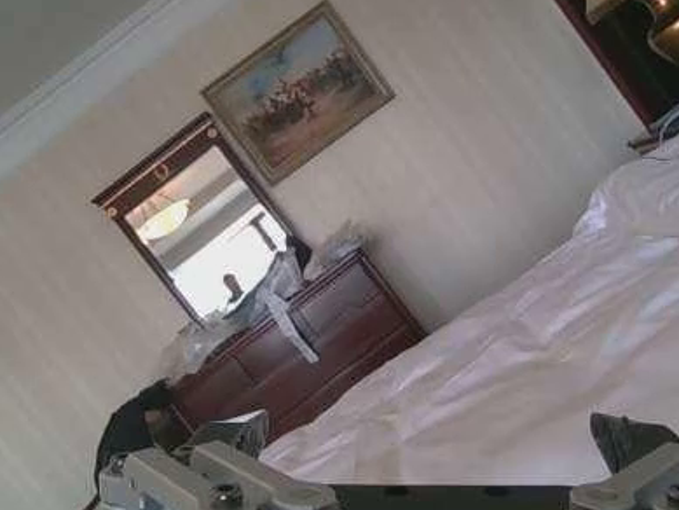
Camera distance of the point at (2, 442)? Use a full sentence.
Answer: The estimated depth of the point at (2, 442) from the camera is 3.804 meters.
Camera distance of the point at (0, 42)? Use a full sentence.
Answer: The estimated depth of the point at (0, 42) from the camera is 3.106 meters.
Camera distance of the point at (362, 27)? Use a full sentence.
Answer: The estimated depth of the point at (362, 27) from the camera is 3.620 meters.
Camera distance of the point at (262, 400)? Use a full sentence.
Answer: The estimated depth of the point at (262, 400) from the camera is 3.220 meters.
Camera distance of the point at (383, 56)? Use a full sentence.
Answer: The estimated depth of the point at (383, 56) from the camera is 3.619 meters.
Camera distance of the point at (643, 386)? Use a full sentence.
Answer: The estimated depth of the point at (643, 386) from the camera is 0.665 meters.
